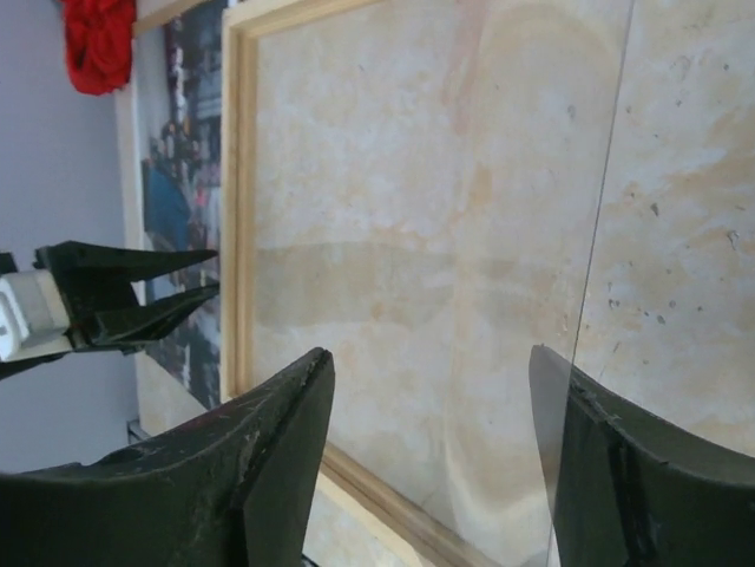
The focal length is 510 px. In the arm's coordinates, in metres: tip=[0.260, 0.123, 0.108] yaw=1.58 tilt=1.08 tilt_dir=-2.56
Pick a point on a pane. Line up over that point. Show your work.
Pane: at (435, 100)
Spot straight below the gripper: (596, 330)
Gap right in the picture ≈ -0.092 m
Gap up in the picture ≈ 0.117 m
Picture right, in the arm's axes = (cos(yaw), sin(yaw)) = (cos(1.58), sin(1.58)) = (-0.009, 1.000)
Picture up, in the arm's axes = (-sin(yaw), cos(yaw)) = (-1.000, -0.009)
Move = gap right * picture right + gap up * picture up = -0.092 * (-0.009, 1.000) + 0.117 * (-1.000, -0.009) = (-0.116, -0.093) m
Goal = tip + move = (0.260, 0.123) + (-0.116, -0.093) = (0.144, 0.030) m
Length of the move = sqrt((-0.116)^2 + (-0.093)^2) = 0.149 m
Lined up before the move (within 0.02 m)? 0.149 >= 0.02, so no
